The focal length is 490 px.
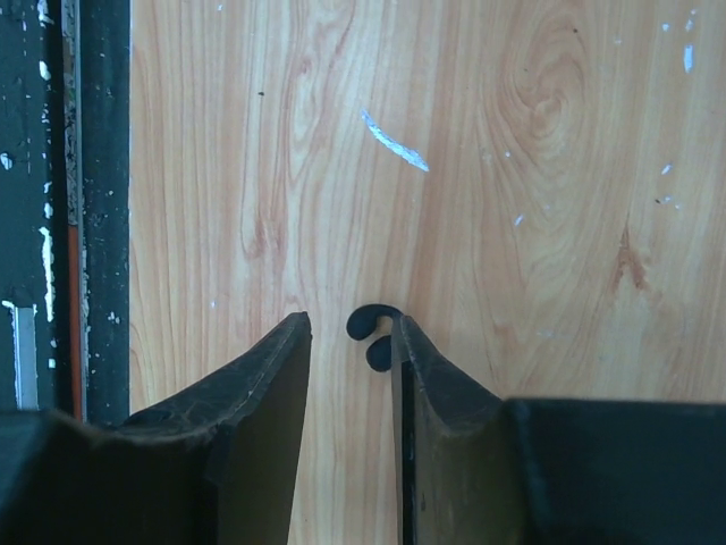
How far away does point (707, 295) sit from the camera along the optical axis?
17.9 cm

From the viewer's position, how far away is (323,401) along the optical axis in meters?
0.207

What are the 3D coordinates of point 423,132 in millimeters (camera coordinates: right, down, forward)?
(23, -53, 185)

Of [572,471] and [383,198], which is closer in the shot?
[572,471]

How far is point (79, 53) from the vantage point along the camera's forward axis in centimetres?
20.5

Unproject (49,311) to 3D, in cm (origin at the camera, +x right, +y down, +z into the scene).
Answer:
(-14.4, 1.8, 22.2)

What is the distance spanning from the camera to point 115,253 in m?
0.223

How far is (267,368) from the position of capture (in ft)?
0.328

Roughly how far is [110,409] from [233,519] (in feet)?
0.635

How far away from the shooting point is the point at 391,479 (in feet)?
0.682

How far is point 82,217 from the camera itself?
220mm

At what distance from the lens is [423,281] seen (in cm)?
19.3

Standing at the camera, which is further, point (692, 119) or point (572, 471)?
point (692, 119)

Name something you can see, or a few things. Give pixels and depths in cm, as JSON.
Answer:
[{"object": "table", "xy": [591, 227], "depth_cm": 18.1}, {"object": "black earbud", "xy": [378, 359], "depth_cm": 19.7}]

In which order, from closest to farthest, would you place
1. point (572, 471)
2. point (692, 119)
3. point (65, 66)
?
point (572, 471) → point (692, 119) → point (65, 66)

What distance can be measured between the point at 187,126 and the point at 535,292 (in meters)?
0.154

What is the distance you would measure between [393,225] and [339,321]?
45mm
